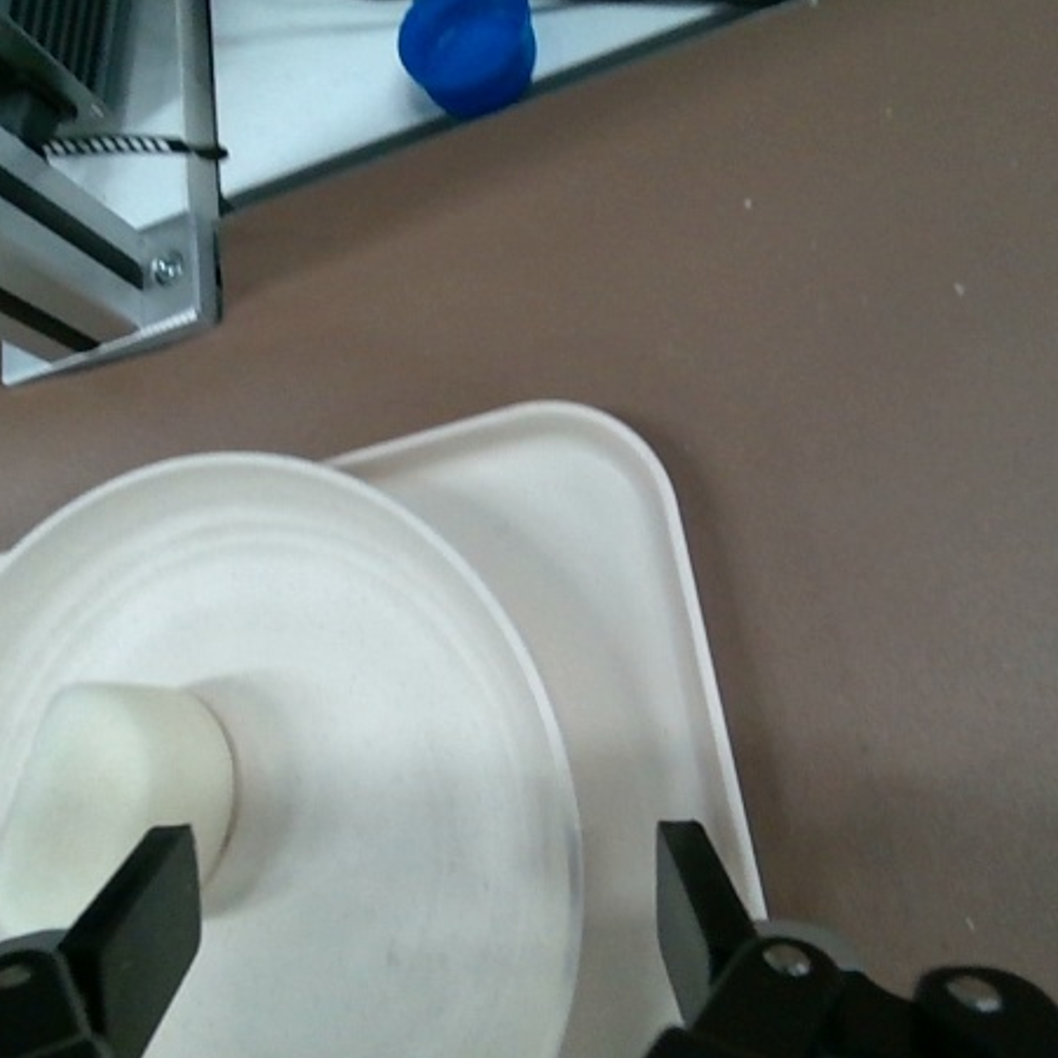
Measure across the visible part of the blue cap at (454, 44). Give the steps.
True size ≈ 4.1 cm
Endpoints: (399, 54), (531, 32)
Apparent size = √((531 - 399)² + (54 - 32)²) = 134 px
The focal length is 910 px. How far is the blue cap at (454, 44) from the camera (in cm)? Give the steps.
Distance from the camera = focal length × true size / apparent size = 910 × 4.1 / 134 = 27.8 cm
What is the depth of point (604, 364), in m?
0.241
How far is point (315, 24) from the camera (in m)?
0.318
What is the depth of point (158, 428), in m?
0.286
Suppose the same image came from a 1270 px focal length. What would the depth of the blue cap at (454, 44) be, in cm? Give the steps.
Distance from the camera = focal length × true size / apparent size = 1270 × 4.1 / 134 = 38.9 cm
